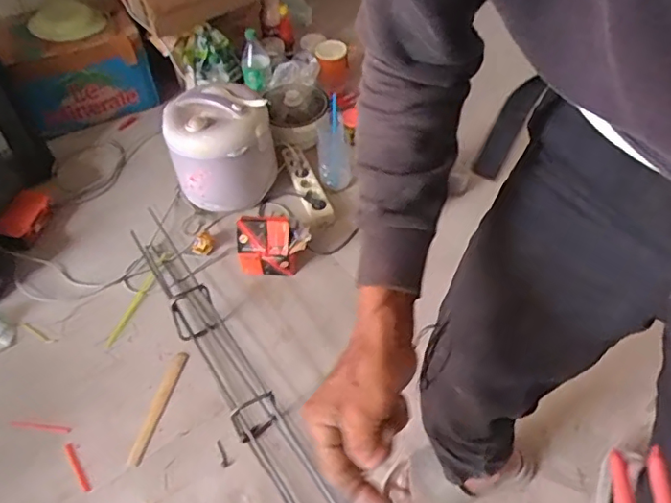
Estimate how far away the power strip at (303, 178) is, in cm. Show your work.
Edge pixels: (286, 144), (325, 221)
Actual size ≈ 23.4 cm
Size in pixels = √((325 - 286)² + (221 - 144)²) = 86 px
Focal length ≈ 540 px
Distance from the camera = focal length × actual size / size in pixels = 540 × 23.4 / 86 = 146.9 cm
